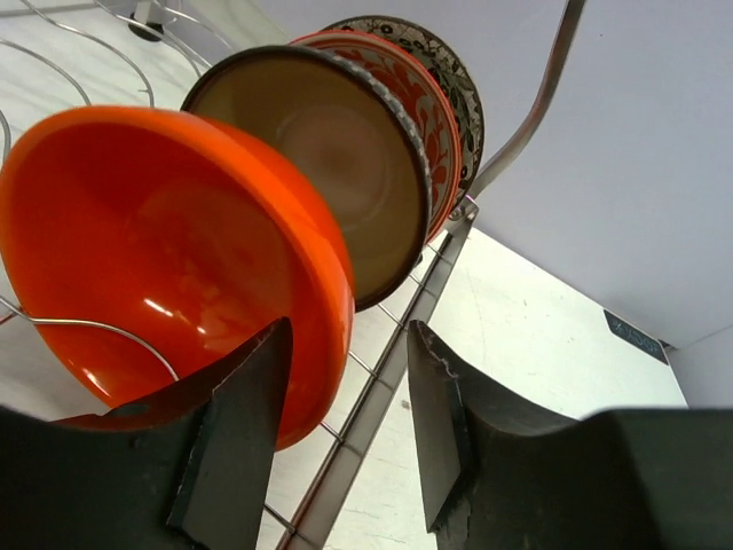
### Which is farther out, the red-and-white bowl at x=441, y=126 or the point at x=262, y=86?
The red-and-white bowl at x=441, y=126 is the farther one.

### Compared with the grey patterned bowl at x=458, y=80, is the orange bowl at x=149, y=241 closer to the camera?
yep

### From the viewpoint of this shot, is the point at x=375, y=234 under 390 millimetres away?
yep

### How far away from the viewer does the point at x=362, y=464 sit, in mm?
About 236 millimetres.

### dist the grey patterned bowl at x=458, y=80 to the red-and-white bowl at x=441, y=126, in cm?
It's about 3.5 centimetres.

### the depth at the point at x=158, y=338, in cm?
That's 16.4 centimetres.

